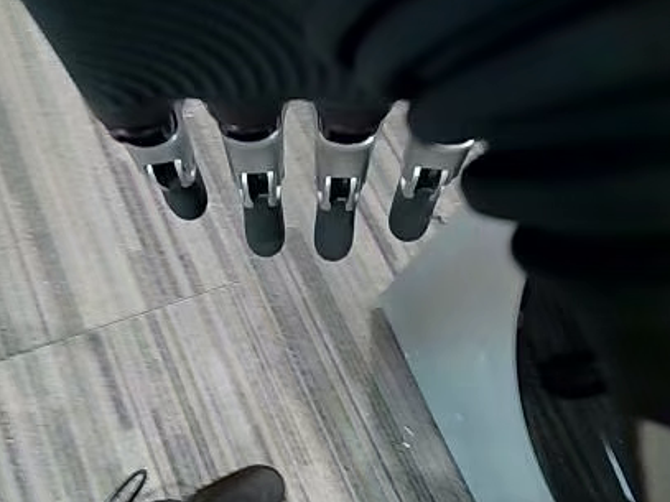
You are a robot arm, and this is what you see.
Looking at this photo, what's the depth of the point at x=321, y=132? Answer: Roughly 13.4 cm.
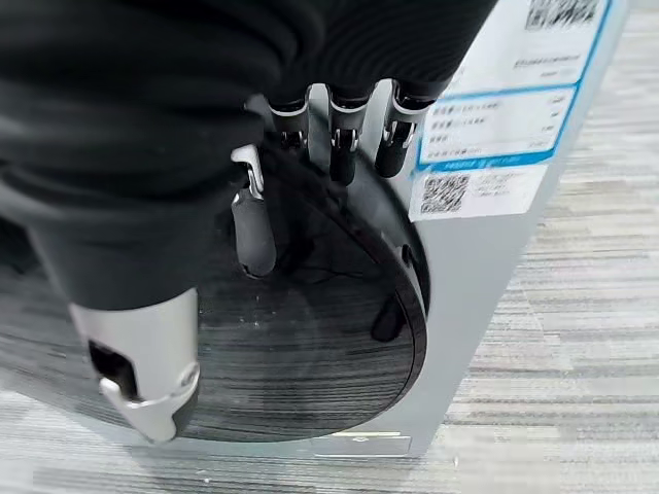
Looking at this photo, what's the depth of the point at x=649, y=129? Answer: Roughly 107.3 cm.
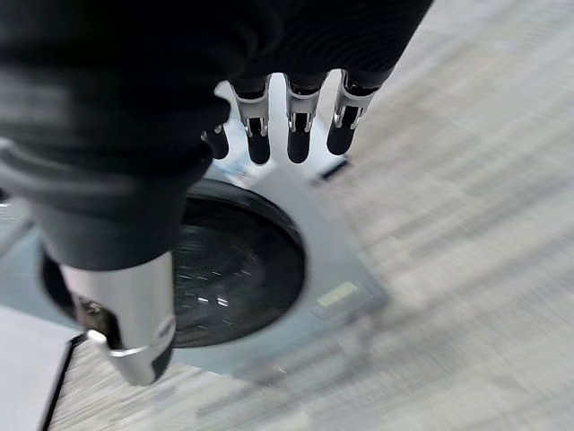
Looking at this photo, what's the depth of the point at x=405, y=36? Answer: Roughly 7.4 cm.
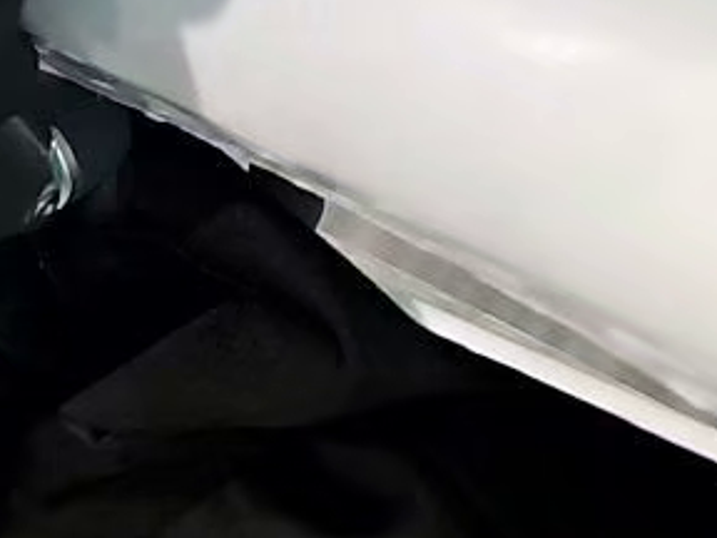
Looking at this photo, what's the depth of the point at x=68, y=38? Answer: Roughly 8.2 cm.
